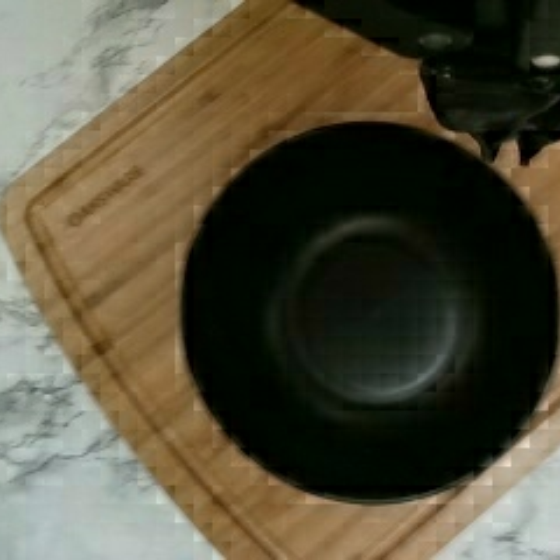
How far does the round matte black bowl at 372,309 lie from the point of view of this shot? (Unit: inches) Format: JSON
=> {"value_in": 14.8}
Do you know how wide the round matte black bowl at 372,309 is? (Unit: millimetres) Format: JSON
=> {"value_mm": 165}
